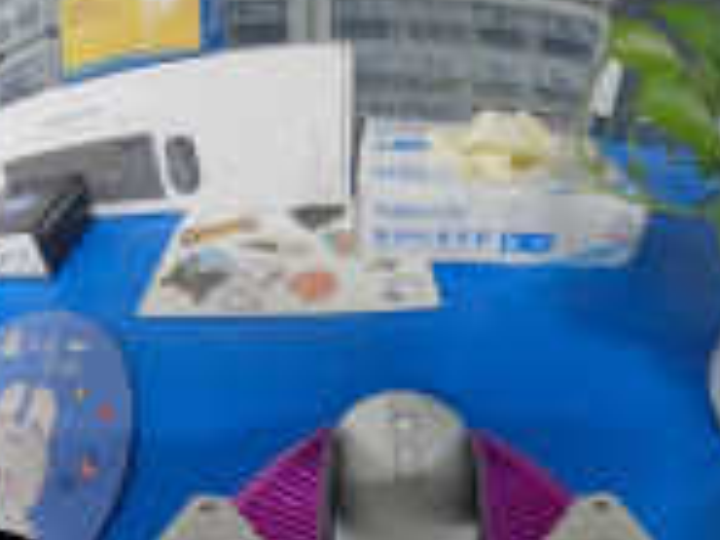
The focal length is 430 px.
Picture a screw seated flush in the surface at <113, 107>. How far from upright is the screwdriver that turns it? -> 88 deg
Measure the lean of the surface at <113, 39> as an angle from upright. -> 2 deg
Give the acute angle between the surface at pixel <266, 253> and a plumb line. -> 88 deg
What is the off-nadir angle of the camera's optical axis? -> 51 deg
